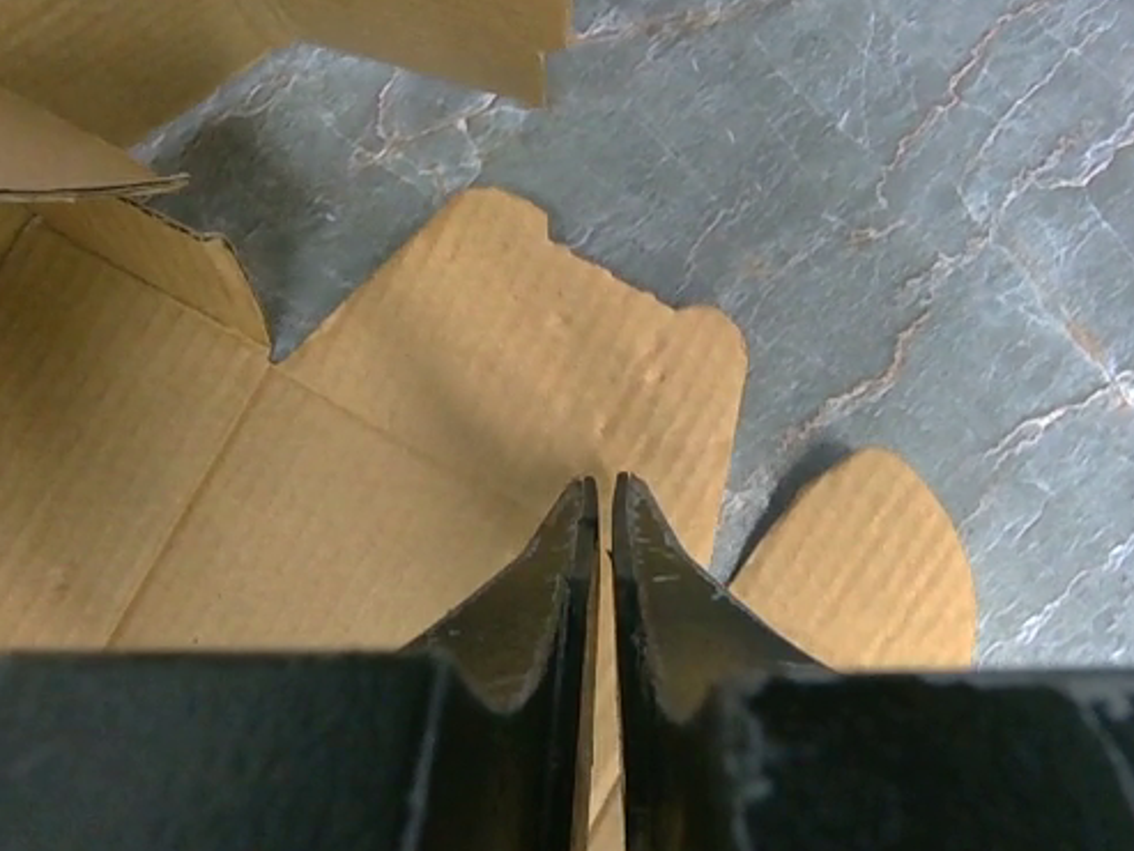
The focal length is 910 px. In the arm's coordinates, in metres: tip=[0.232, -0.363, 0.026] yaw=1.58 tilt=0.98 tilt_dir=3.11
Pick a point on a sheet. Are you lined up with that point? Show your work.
Sheet: pixel (488, 380)
Going straight down, the gripper lands at: (599, 498)
Gap right in the image ≈ -0.020 m
Gap up in the image ≈ 0.021 m
Image right, in the arm's axes = (cos(yaw), sin(yaw)) = (cos(1.58), sin(1.58)) = (-0.009, 1.000)
Image up, in the arm's axes = (-sin(yaw), cos(yaw)) = (-1.000, -0.009)
Move = gap right × image right + gap up × image up = -0.020 × (-0.009, 1.000) + 0.021 × (-1.000, -0.009) = (-0.021, -0.020) m
Goal = tip + move = (0.232, -0.363) + (-0.021, -0.020) = (0.211, -0.383) m
Distance to move = √((-0.021)² + (-0.020)²) = 0.029 m
Lined up (within 0.02 m)? 0.029 ≥ 0.02, so no
